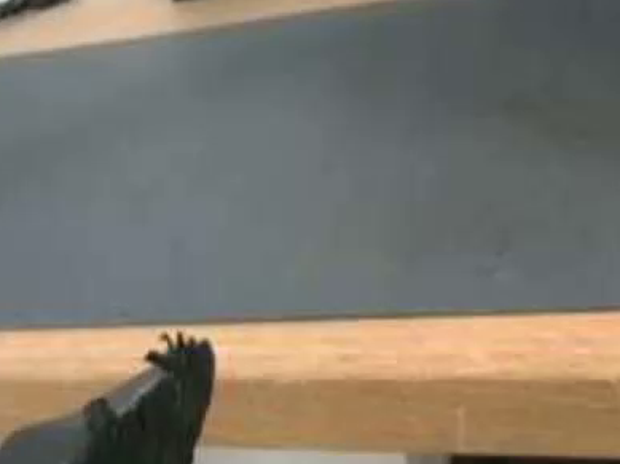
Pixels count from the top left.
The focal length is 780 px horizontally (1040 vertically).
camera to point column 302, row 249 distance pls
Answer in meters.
0.330
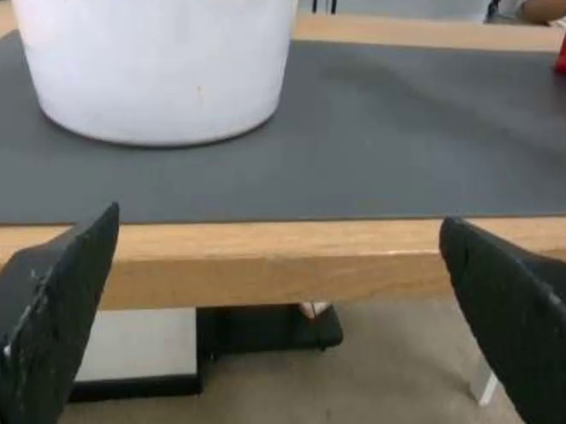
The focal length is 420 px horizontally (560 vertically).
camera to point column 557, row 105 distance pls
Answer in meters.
0.454
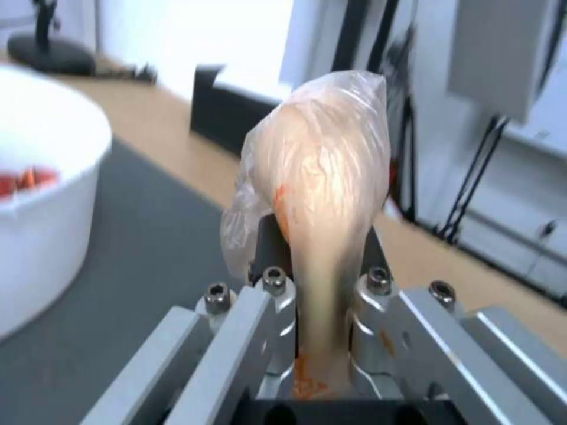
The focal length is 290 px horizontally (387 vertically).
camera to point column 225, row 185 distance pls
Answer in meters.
0.454
